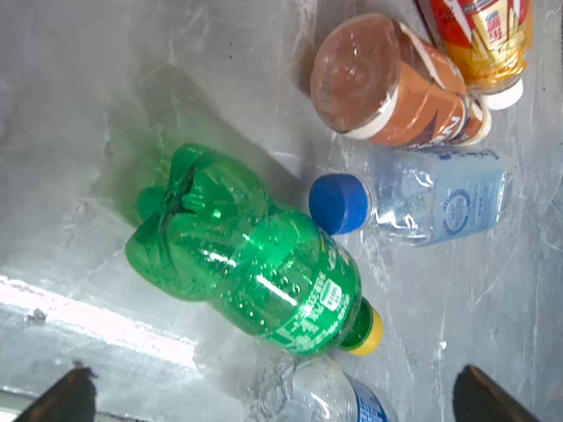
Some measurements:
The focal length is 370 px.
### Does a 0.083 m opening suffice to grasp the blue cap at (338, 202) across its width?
Yes.

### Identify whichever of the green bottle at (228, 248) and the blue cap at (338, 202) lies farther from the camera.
blue cap

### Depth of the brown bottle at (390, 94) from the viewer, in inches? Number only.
6.8

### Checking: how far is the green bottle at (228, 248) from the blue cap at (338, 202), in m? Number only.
0.078

